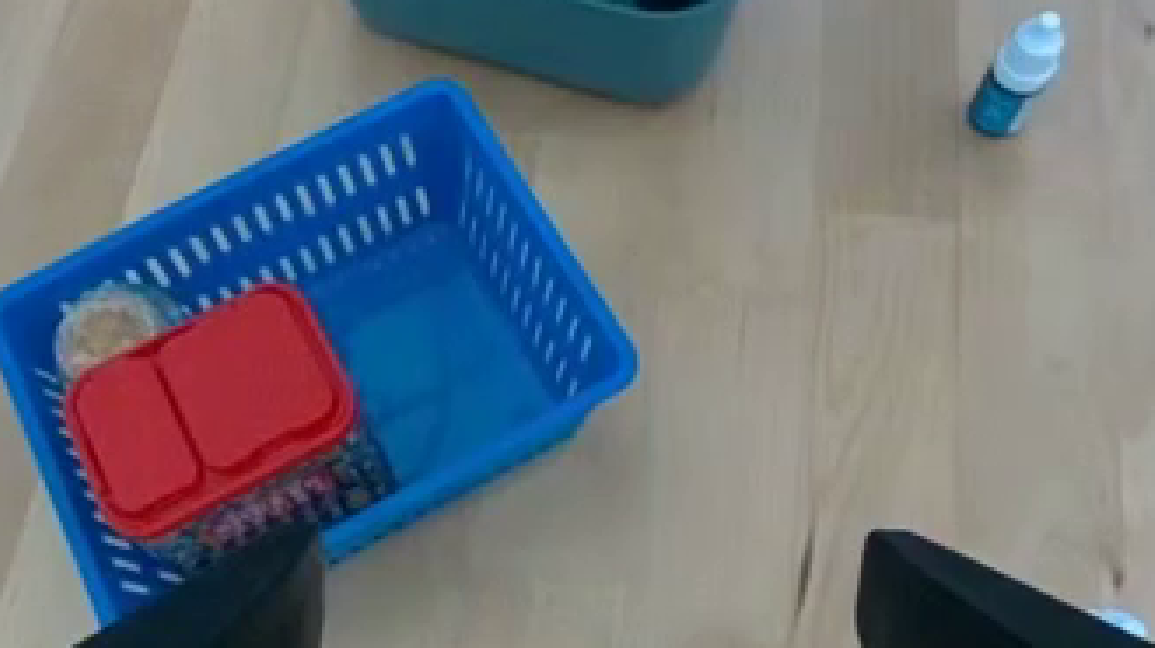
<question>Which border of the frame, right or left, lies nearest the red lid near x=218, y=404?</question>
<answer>Left</answer>
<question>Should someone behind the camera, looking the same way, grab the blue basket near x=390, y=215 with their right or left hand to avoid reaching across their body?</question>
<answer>Left</answer>
